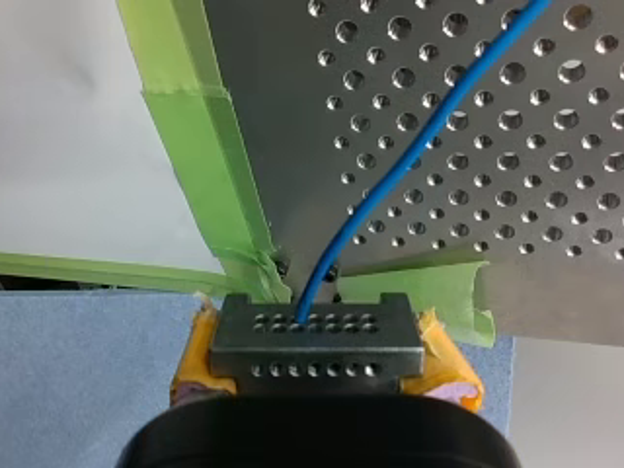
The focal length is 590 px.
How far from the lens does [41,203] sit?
0.367 meters

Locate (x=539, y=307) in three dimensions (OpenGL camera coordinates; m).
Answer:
(0.118, -0.038, -0.307)

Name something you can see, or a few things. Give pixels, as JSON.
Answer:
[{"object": "thin blue cable", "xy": [424, 131]}]

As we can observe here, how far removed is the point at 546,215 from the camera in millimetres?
265

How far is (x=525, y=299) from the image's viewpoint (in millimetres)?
305

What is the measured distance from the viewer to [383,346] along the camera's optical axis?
11.2 centimetres

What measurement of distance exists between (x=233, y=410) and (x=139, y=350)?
37.5 centimetres

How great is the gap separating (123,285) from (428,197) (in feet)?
0.772

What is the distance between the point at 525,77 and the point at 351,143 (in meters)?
0.077

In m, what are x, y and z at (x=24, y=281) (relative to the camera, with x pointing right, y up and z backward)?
(-0.217, -0.036, -0.441)

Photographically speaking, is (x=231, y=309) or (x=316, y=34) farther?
(x=316, y=34)

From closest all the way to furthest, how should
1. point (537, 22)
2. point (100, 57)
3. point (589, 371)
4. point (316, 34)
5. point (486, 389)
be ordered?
1. point (537, 22)
2. point (316, 34)
3. point (100, 57)
4. point (486, 389)
5. point (589, 371)

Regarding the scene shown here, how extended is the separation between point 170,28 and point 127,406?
328 mm

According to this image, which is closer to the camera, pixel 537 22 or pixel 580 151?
pixel 537 22

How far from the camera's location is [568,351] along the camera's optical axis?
566mm

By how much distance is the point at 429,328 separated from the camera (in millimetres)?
123

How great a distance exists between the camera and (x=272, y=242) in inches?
12.89

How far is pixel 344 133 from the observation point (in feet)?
0.860
